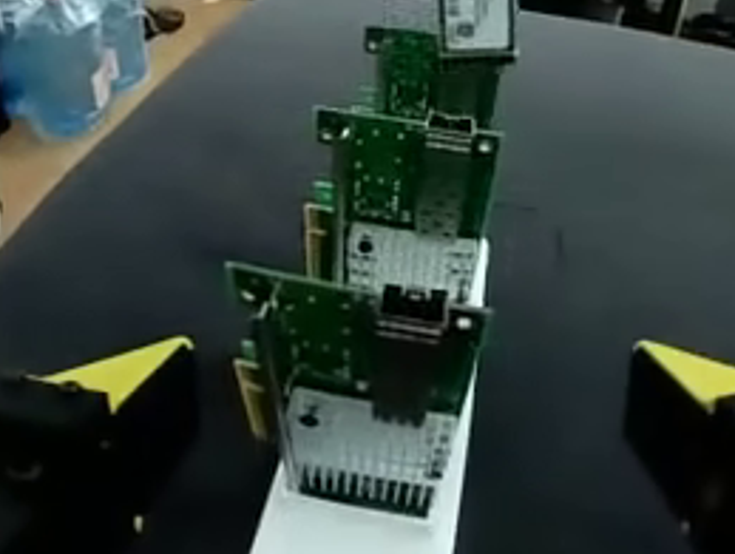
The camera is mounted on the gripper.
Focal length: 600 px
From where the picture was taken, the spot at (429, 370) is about 5.6 inches away.
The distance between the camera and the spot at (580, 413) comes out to 11.3 inches.
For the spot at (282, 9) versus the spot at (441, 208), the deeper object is the spot at (282, 9).
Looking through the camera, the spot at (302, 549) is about 9.2 inches away.
